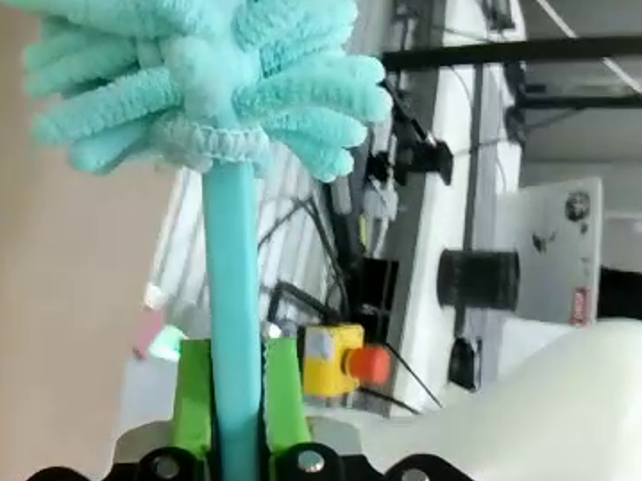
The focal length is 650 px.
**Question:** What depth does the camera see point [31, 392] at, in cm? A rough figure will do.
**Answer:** 23 cm

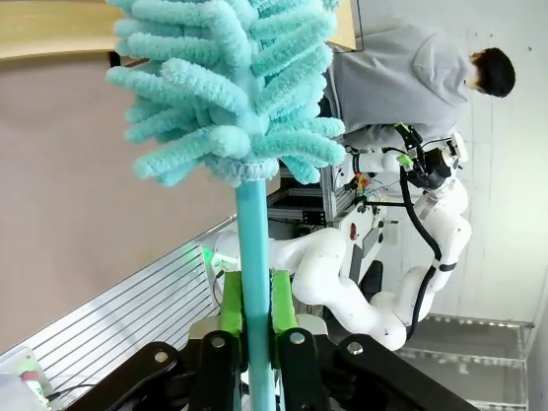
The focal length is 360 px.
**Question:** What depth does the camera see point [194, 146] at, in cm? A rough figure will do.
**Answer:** 10 cm

